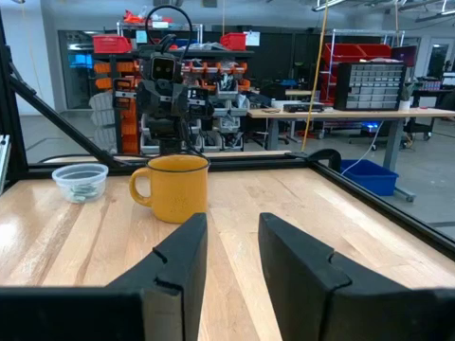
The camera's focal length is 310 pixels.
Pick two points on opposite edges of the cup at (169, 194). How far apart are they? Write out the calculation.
Physical size ≈ 12.1 cm
Endpoints: (169, 155), (169, 222)
Apparent size = 222 - 155 = 67 px
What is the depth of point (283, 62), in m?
4.189
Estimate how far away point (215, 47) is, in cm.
228.2
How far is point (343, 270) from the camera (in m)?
0.065
